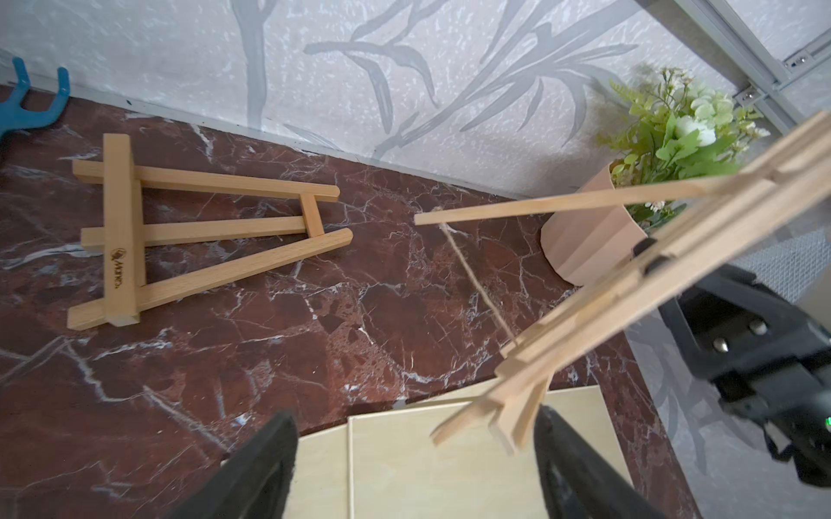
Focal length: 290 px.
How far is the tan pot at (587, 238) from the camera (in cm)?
53.3
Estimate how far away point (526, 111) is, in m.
0.53
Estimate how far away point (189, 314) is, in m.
0.31
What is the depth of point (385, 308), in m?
0.41
